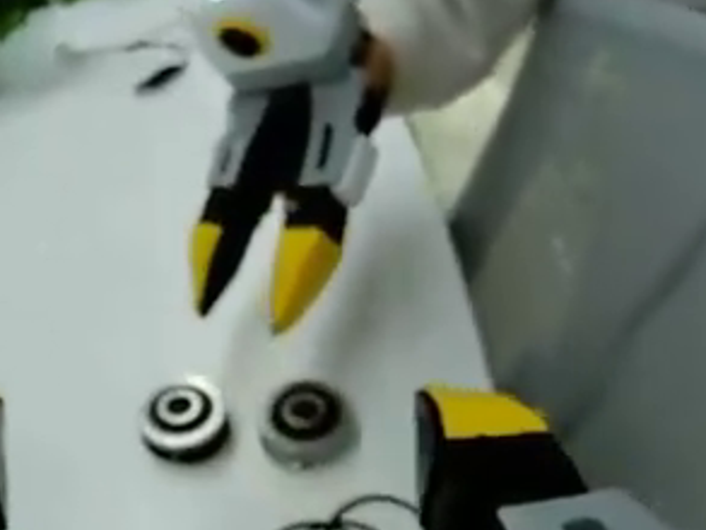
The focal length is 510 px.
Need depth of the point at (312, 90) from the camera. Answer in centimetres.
25.7 cm.
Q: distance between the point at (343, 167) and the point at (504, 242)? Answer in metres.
0.154 m.
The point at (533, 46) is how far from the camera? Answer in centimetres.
32.2 cm.
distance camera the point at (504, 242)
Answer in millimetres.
342 mm.
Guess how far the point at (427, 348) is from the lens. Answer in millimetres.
285 mm.
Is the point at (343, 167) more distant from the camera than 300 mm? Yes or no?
No.
